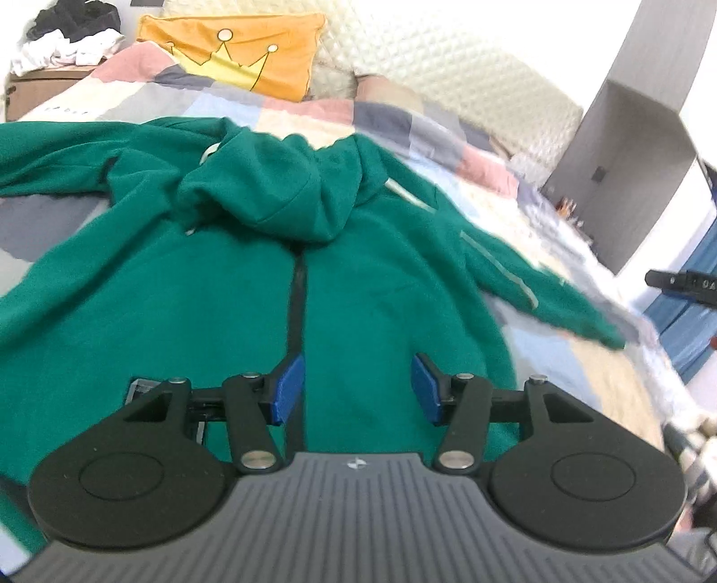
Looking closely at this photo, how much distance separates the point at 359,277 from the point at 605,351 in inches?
19.96

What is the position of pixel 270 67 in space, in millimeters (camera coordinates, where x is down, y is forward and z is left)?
(-634, 788, 255)

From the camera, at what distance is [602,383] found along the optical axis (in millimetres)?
413

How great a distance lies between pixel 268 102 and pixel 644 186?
67.86 inches

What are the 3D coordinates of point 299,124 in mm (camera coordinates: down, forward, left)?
(-374, 690, 134)

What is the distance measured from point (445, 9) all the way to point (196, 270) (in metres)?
1.292

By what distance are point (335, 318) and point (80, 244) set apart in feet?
0.745

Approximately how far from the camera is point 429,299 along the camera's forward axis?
12.86 inches

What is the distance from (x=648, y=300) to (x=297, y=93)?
2.191 m

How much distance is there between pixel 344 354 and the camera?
0.261m

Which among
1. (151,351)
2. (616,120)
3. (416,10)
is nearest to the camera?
(151,351)

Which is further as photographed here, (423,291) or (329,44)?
(329,44)

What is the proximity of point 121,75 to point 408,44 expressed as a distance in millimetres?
923

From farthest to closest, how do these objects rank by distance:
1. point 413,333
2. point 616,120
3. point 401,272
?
point 616,120 > point 401,272 > point 413,333

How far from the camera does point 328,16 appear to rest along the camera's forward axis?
837 mm

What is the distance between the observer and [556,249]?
0.836 m

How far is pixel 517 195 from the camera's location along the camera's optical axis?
3.207 feet

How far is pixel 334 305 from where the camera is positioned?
0.981 feet

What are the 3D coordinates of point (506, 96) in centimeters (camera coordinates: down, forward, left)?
(-77.3, 109.2, -58.7)

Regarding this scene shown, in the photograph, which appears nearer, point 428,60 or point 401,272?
point 401,272

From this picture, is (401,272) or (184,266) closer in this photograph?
(184,266)

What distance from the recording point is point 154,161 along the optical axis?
29.6cm

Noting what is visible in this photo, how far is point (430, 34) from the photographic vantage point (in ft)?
3.023
